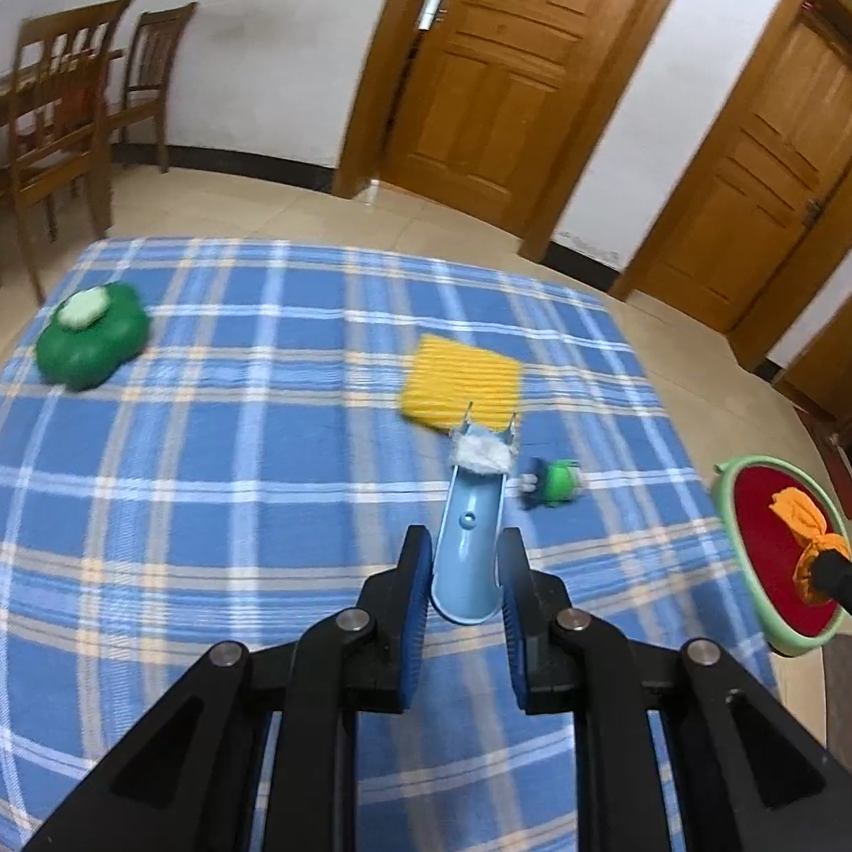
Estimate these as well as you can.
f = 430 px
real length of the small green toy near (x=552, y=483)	4.0 cm.
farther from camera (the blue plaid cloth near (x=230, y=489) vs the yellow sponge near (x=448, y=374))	The yellow sponge.
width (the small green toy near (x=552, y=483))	2.7 cm.
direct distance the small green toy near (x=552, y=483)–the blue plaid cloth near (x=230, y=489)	18.1 cm.
